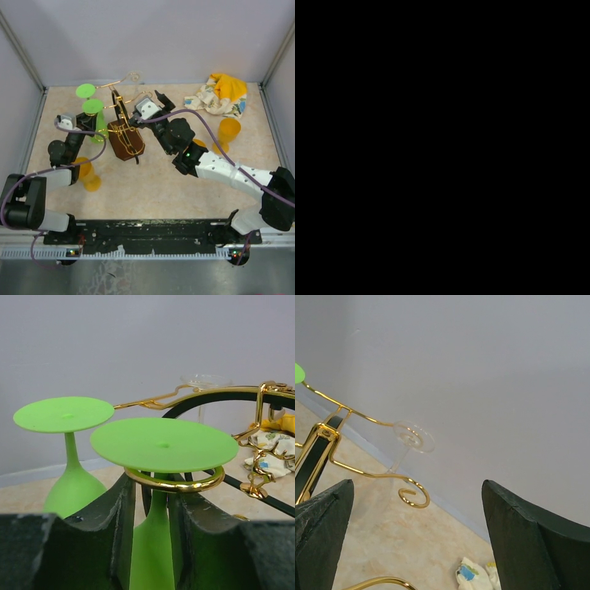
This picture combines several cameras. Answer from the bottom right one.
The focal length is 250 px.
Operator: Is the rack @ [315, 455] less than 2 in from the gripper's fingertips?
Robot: No
